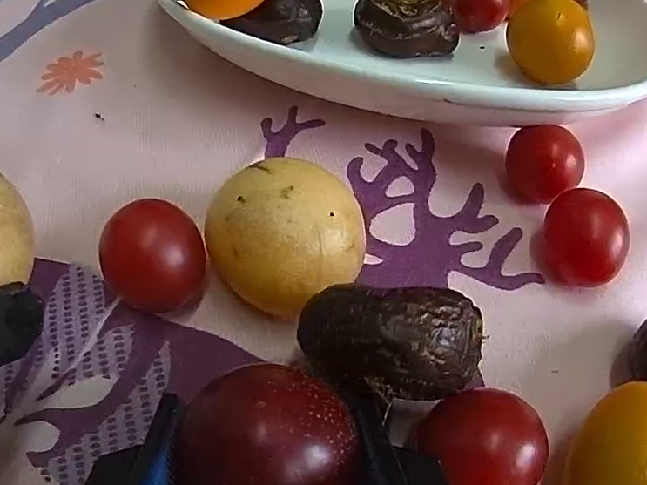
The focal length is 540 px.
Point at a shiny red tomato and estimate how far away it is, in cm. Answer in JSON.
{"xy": [151, 252], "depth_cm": 13.2}
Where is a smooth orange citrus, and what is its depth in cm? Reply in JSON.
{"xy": [636, 452], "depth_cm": 9.3}
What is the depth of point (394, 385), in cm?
10.7
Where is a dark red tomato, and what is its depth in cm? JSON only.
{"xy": [267, 452], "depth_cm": 9.1}
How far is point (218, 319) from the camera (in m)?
0.147
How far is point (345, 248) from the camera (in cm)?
13.1
